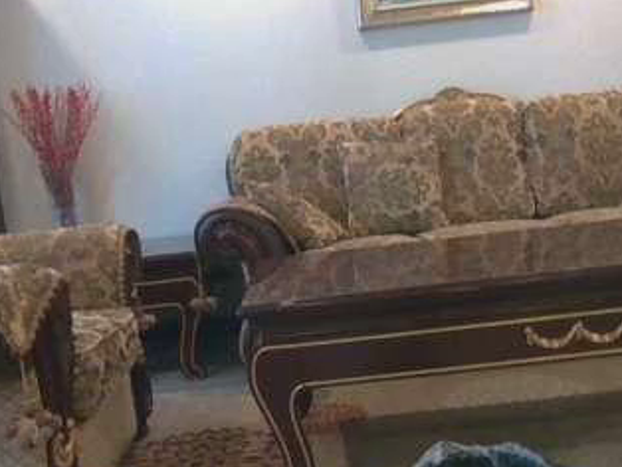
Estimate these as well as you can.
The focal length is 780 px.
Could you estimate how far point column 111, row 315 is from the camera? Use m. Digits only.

2.111

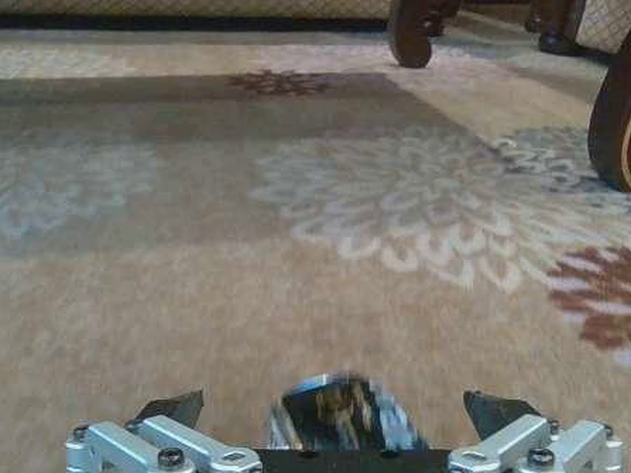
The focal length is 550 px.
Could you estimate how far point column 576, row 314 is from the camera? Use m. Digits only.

0.437

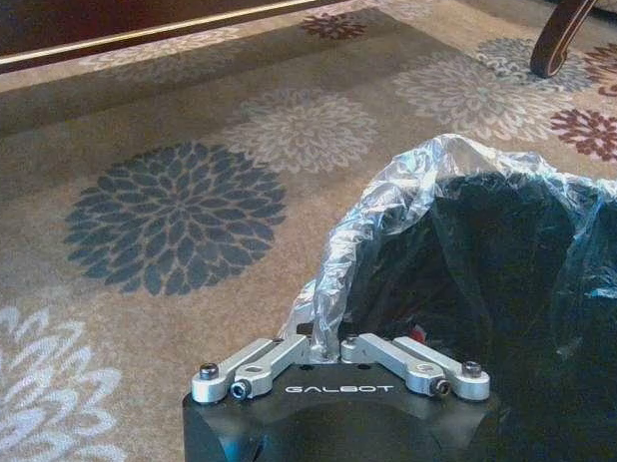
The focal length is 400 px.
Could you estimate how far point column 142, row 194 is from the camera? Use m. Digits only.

0.723

